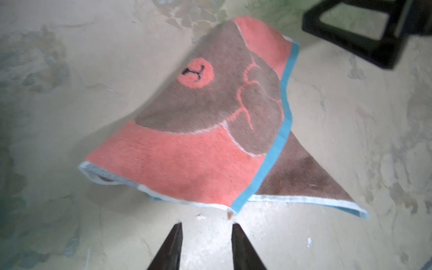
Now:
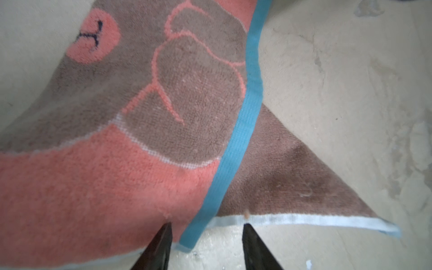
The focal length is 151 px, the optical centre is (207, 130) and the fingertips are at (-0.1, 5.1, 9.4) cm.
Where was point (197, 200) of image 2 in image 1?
[250, 177]
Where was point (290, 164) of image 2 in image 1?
[302, 167]
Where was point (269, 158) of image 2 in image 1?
[289, 162]
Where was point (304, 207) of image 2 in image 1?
[311, 192]
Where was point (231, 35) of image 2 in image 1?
[272, 81]
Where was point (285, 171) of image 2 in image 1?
[299, 171]
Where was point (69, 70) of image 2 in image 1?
[179, 90]
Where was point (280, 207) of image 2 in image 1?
[296, 192]
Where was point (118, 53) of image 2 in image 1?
[213, 85]
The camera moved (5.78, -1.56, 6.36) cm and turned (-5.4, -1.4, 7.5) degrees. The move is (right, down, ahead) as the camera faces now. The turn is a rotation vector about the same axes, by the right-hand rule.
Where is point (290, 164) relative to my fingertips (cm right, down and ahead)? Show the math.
In image 1: (302, 167)
Lens distortion: small, but non-square pixels can throw off triangulation
Depth by eye ≈ 12.3 cm
Right of the camera ≈ 6.8 cm
Down from the camera ≈ 2.6 cm
From the fingertips = (right, down, depth) − fingertips = (6.8, 2.6, 12.3) − (-0.1, 5.1, 9.4) = (6.9, -2.5, 2.9) cm
Between the fingers? no
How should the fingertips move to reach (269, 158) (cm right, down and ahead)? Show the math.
In image 1: (289, 162)
Lens distortion: small
Corrected for the turn = (289, 162) rotated by (5.4, 1.4, -7.5) degrees = (295, 137)
Shift in x = 295 − 269 = 26 px
Pixels from centre = 295 − 207 = 88 px
Depth = (focal length × move right − pixels from centre × move ahead) ÷ shift = (151 × 5.78 − 88 × 6.36) ÷ 26 = (872.78 − 559.68) ÷ 26 = 313.1 ÷ 26 = 12.0 cm
Right of the camera = (x − centre x) × depth ÷ focal length = (269 − 207) × 12.0 ÷ 151 = 4.9 cm
Down from the camera = (y − centre y) × depth ÷ focal length = (158 − 130) × 12.0 ÷ 151 = 2.2 cm
From the fingertips = (right, down, depth) − fingertips = (4.9, 2.2, 12.0) − (-0.1, 5.1, 9.4) = (5.0, -2.9, 2.6) cm
Between the fingers? no
